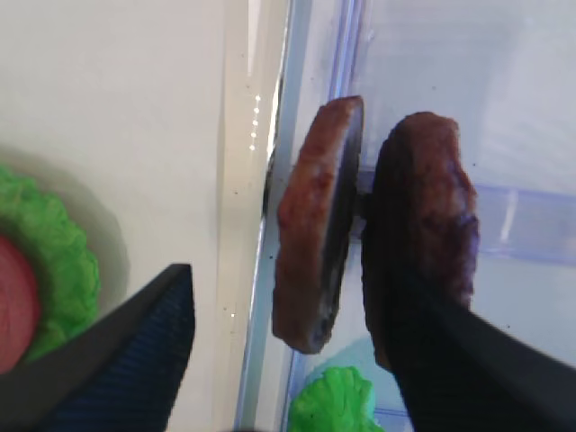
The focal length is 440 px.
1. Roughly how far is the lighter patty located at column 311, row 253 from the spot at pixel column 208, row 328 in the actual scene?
About 5.1 inches.
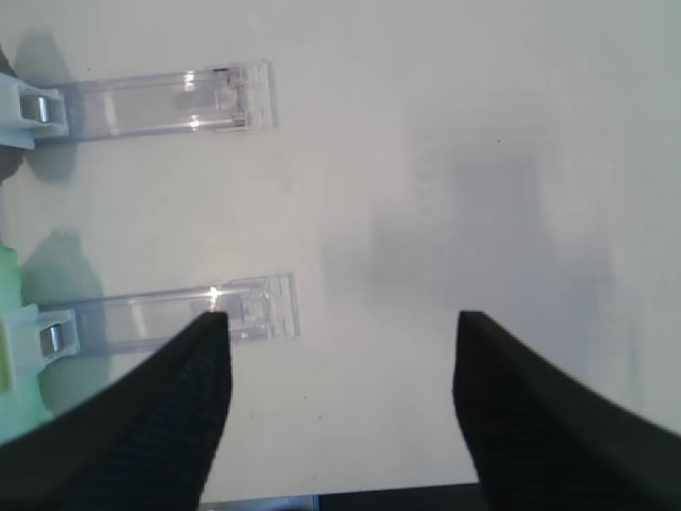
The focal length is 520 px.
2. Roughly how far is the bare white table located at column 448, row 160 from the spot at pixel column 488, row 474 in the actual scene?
About 8.9 inches.
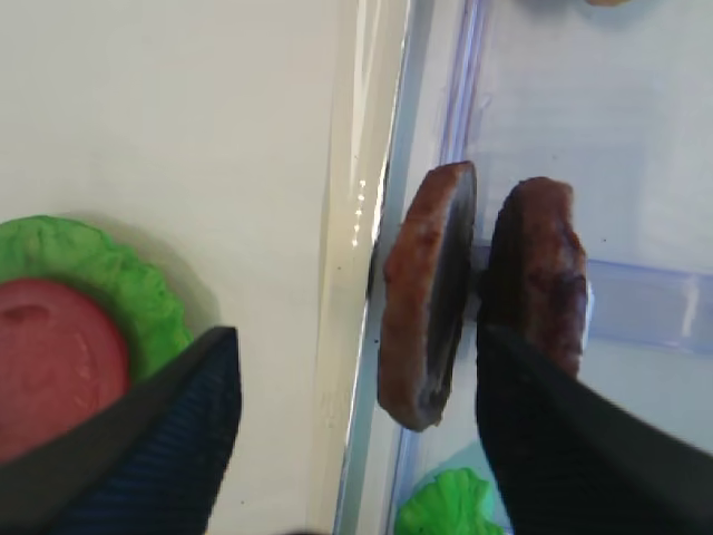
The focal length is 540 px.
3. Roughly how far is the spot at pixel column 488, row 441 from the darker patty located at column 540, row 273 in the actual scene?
About 1.9 inches.
